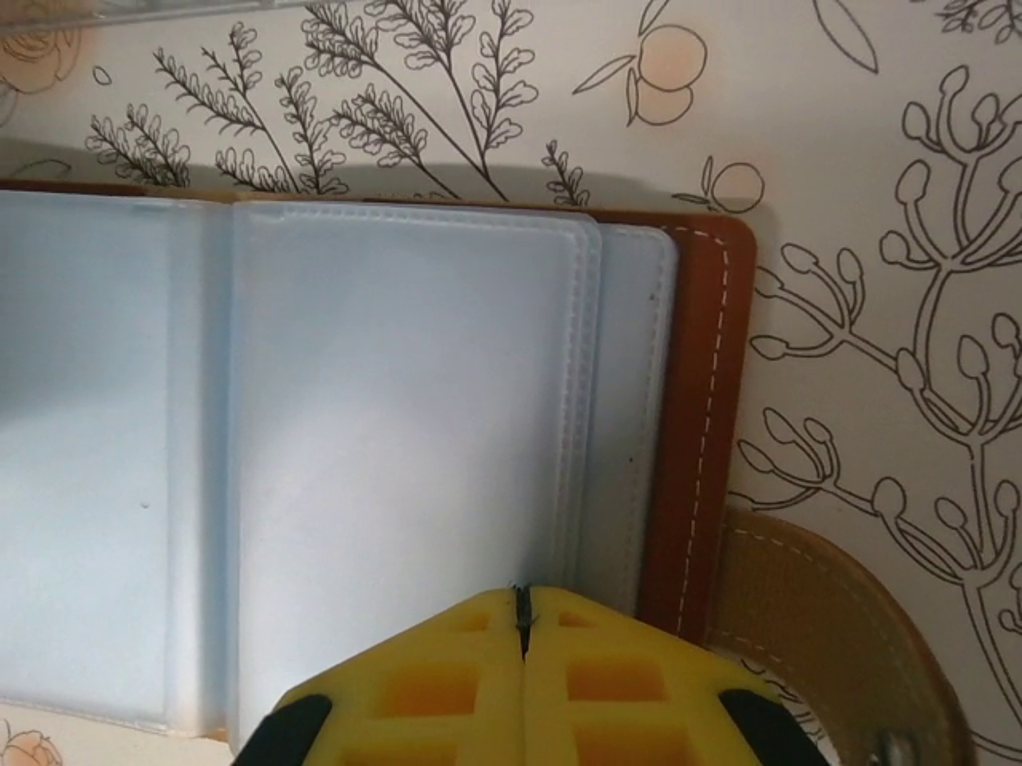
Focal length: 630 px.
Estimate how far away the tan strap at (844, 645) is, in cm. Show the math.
Physical span: about 2.0 cm
Endpoints: (798, 697), (890, 595)
Span in pixels = sqrt((890 - 798)^2 + (697 - 595)^2) = 137 px
Depth = focal length * physical span / span in pixels = 630 * 2.0 / 137 = 9.2 cm
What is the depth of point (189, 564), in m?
0.108
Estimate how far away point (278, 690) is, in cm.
10.6
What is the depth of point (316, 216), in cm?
9.3
